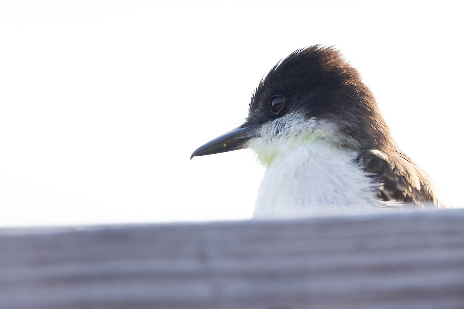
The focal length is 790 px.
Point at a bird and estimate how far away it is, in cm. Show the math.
Pixel: (324, 143)
Endpoints: (253, 94), (446, 207)
Apparent span = √((446 − 253)² + (207 − 94)²) = 224 px
Actual span ≈ 7.4 cm
Depth = focal length × actual span ÷ apparent span = 790 × 7.4 ÷ 224 = 26.1 cm
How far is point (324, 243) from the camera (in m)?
0.142
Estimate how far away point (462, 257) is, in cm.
14.3
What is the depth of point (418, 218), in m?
0.143
